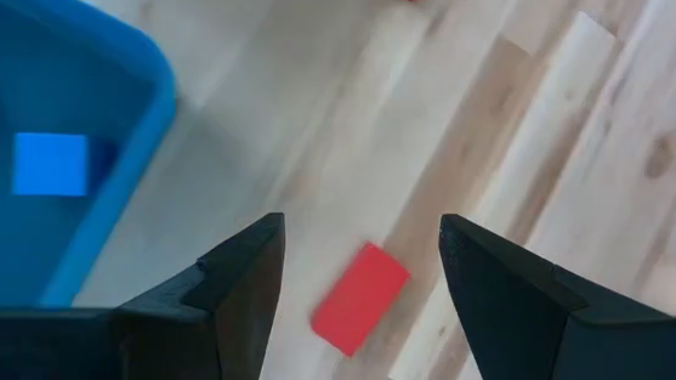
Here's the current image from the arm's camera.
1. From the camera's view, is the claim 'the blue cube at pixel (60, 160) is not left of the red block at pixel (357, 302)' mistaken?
yes
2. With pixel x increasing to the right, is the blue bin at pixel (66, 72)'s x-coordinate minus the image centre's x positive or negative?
negative
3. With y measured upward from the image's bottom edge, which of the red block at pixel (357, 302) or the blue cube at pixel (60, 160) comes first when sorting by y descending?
the blue cube
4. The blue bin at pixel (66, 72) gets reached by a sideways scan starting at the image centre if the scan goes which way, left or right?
left
